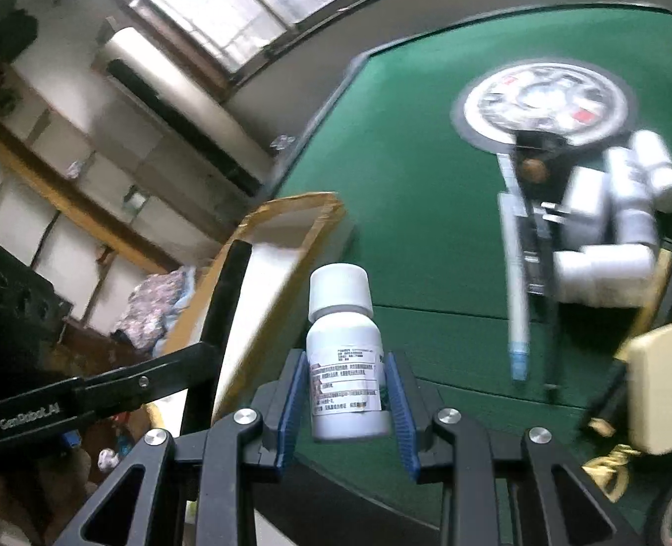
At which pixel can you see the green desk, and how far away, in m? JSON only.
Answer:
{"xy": [413, 222], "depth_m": 0.265}

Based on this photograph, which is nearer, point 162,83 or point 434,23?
point 434,23

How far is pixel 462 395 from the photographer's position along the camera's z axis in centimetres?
16.5

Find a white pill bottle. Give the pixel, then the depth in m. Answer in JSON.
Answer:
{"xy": [344, 355], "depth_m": 0.116}

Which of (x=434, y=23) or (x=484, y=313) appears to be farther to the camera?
(x=434, y=23)

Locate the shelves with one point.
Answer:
[52,177]

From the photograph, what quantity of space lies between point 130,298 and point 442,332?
6.185 ft

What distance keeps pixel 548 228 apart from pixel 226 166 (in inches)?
74.13

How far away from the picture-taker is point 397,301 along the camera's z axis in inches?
9.14

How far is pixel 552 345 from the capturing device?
14.4 centimetres

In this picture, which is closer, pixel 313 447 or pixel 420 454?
pixel 420 454

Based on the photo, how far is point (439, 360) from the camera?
0.612 feet

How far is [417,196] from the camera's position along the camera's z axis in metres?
0.279

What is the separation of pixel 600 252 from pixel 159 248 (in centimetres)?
204.6

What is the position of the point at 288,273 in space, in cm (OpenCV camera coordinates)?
(-3.9, 0.0, 25.1)

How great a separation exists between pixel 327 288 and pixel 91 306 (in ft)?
6.546

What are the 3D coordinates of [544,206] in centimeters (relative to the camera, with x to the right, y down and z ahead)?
(14.1, -4.6, 16.8)

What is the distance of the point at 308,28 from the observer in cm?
120.5

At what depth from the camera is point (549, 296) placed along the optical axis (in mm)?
153

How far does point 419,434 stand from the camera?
7.2cm
